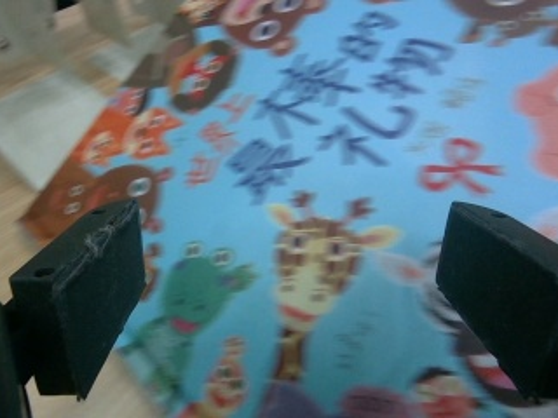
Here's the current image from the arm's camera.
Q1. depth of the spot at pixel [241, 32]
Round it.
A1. About 20 cm.

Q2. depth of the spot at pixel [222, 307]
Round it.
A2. About 15 cm.

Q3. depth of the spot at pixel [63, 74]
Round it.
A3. About 32 cm.

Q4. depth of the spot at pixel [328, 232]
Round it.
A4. About 15 cm.

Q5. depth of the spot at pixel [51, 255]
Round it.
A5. About 7 cm.

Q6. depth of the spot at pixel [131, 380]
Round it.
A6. About 15 cm.

